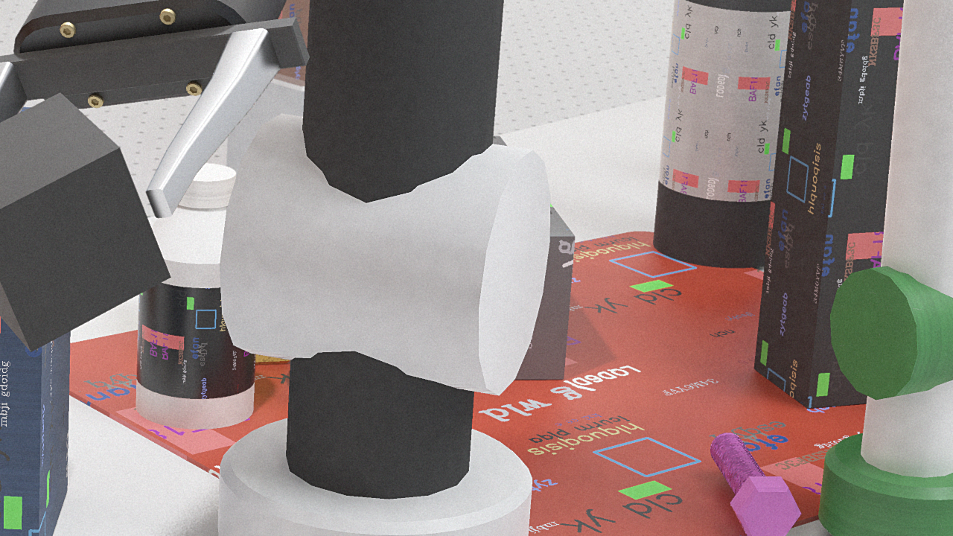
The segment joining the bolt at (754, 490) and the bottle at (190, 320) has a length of 270 mm.
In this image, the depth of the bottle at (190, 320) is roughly 1216 mm.
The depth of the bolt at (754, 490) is 1143 mm.
